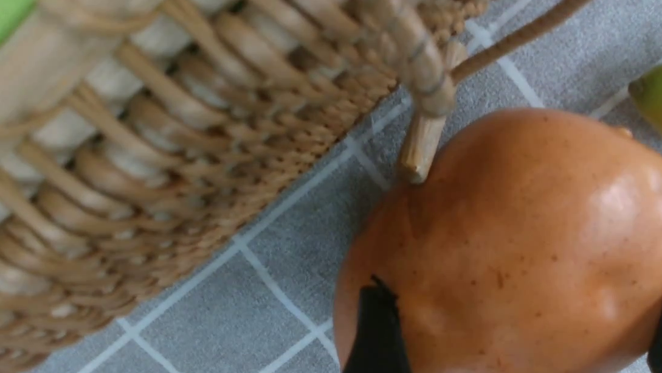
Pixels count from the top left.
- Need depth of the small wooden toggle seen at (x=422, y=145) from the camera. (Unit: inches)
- 4.4 inches
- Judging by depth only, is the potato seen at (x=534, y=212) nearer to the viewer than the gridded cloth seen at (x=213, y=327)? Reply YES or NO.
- YES
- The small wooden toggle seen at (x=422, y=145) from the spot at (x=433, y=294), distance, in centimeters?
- 3.0 centimeters
